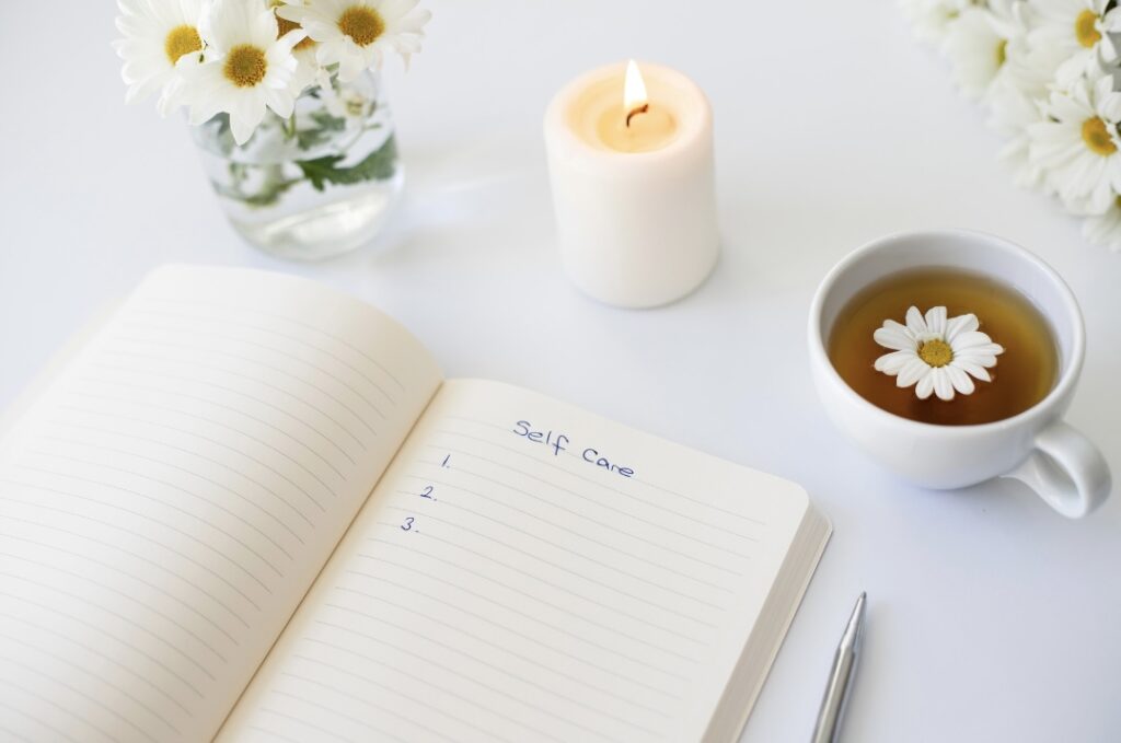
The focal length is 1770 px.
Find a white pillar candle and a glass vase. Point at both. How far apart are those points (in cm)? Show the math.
White pillar candle: pixel (633, 183), depth ~ 65.8 cm
Glass vase: pixel (309, 171), depth ~ 70.7 cm
Offset across the image ~ 12.8 cm
Depth offset = 70.7 - 65.8 = 4.9 cm
Total distance = sqrt(offset across the image**2 + depth offset**2) = sqrt(12.8**2 + 4.9**2) = 13.7 cm
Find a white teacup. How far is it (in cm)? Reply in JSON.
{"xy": [967, 445], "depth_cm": 58.8}
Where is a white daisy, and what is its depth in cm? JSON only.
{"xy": [936, 353], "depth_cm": 61.6}
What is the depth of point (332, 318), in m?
0.663
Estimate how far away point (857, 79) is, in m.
0.772
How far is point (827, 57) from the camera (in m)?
0.783
